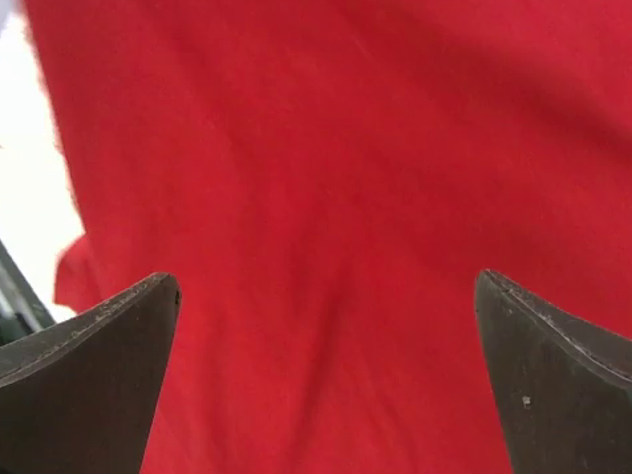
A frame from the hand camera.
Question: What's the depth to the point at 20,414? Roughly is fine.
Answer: about 8 cm

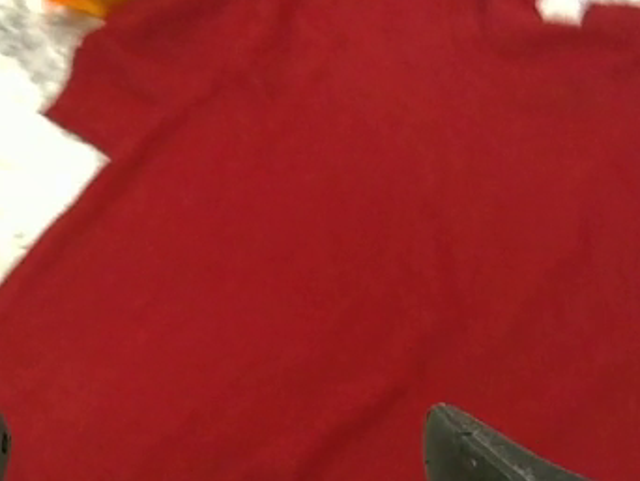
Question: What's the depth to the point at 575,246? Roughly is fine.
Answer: about 43 cm

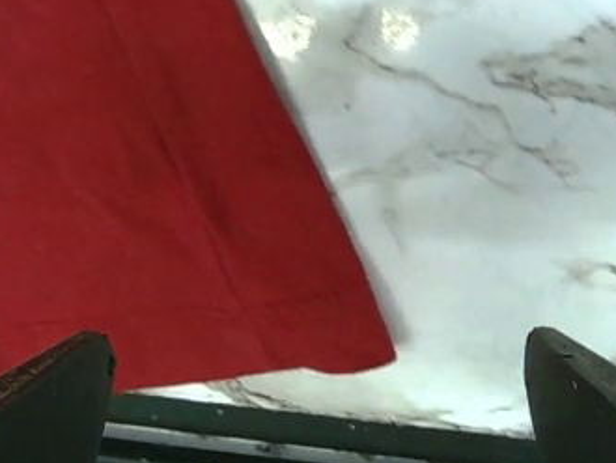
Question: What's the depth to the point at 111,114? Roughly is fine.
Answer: about 19 cm

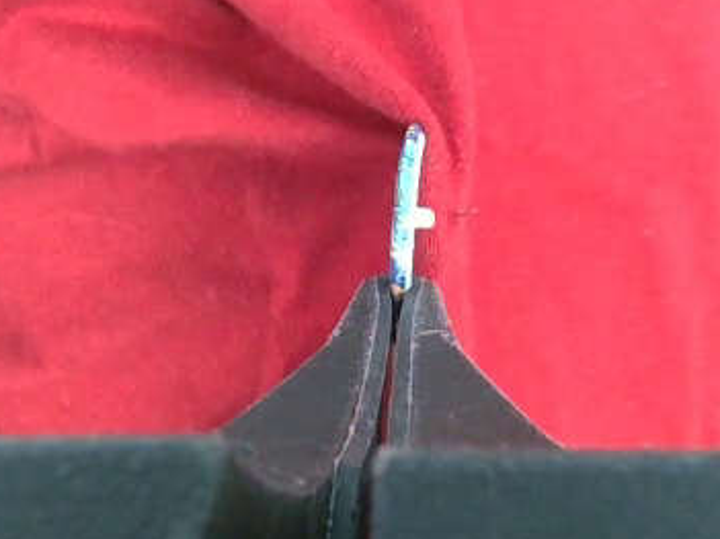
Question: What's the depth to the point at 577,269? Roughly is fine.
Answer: about 27 cm

